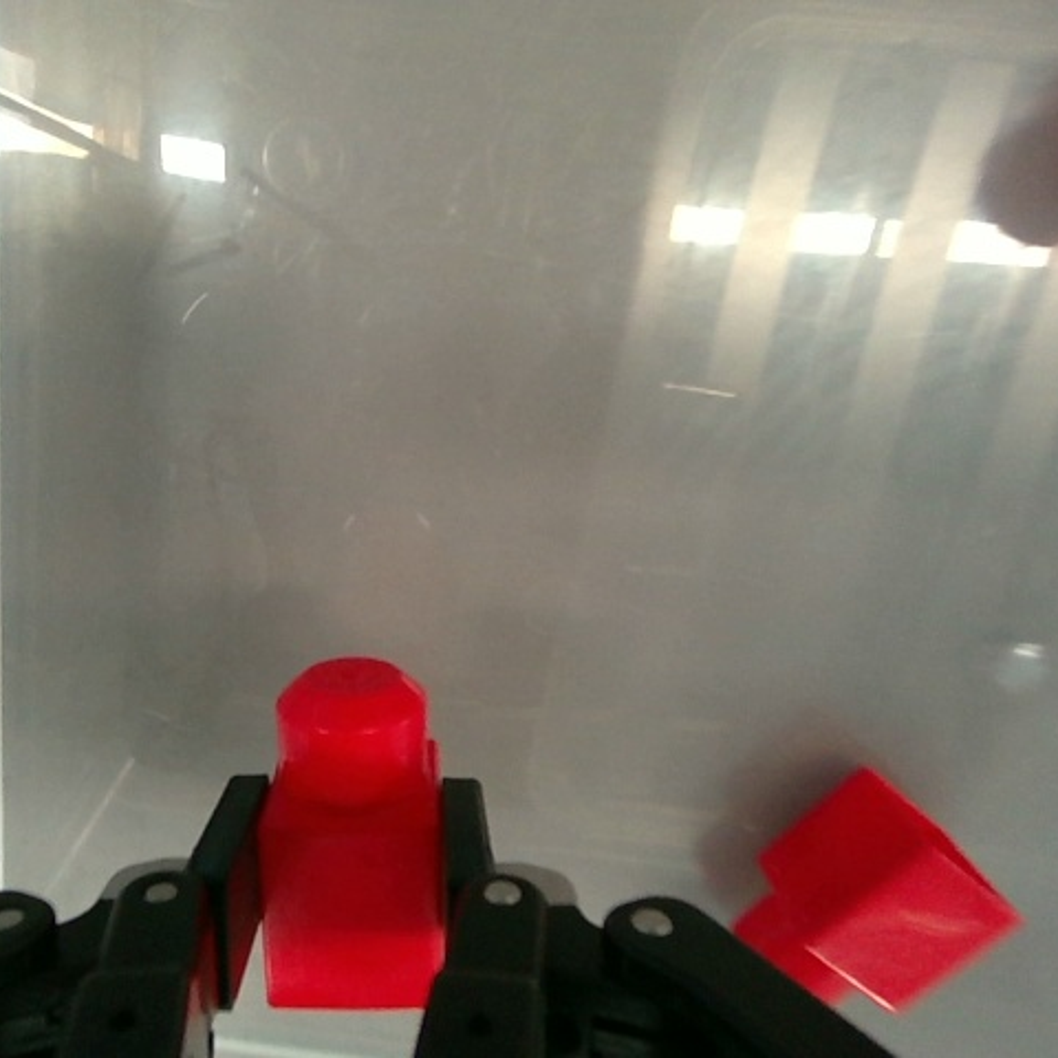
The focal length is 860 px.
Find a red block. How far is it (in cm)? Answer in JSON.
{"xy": [351, 838], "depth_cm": 13.7}
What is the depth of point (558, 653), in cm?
19.6
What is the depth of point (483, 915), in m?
0.112
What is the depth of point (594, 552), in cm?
18.8
